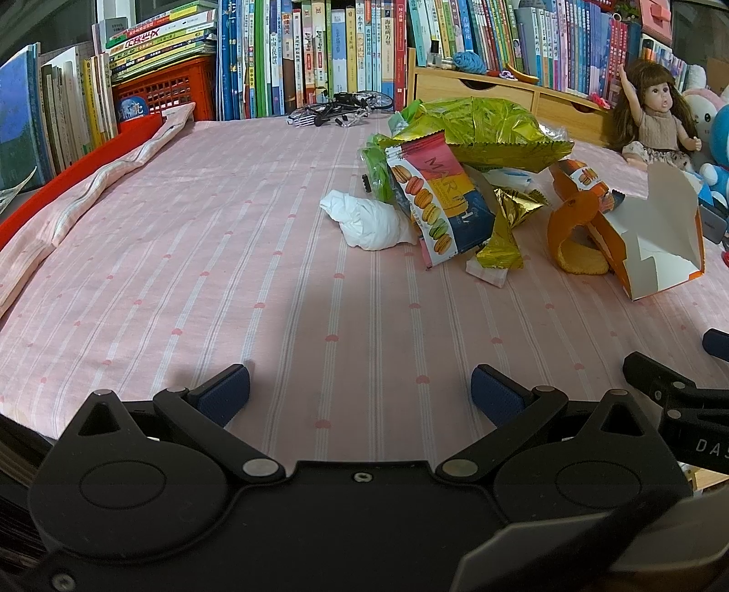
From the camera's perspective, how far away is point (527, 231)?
0.847ft

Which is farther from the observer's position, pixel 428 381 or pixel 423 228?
pixel 423 228

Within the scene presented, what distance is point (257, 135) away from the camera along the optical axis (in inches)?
17.83

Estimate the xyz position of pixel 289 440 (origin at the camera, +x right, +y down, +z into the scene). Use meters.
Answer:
(-0.031, 0.065, 0.134)

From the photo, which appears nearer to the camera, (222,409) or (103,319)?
(222,409)

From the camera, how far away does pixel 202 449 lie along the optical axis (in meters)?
0.07

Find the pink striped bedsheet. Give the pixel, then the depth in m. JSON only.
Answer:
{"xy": [192, 255], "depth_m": 0.229}

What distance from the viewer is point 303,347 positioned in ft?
0.56

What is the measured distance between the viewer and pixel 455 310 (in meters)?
0.19

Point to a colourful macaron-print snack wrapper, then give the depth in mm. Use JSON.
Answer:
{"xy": [438, 205], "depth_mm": 202}

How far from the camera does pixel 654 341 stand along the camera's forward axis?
0.17 m

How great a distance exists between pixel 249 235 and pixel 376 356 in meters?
0.14

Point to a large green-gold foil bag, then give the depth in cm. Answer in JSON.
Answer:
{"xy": [483, 128], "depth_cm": 23.8}

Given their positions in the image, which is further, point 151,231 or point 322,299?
point 151,231

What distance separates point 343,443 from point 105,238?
0.941 ft

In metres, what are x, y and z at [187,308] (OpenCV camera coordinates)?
(-0.107, 0.012, 0.191)

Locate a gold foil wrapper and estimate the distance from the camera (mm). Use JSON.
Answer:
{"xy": [501, 228], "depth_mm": 204}

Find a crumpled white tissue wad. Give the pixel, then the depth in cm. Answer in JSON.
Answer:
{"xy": [367, 221], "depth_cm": 22.4}

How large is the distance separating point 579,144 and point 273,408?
2.177 ft

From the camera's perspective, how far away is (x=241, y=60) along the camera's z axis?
50.1 centimetres

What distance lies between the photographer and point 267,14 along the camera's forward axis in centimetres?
46.2

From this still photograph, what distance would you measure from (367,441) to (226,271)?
14.5 cm
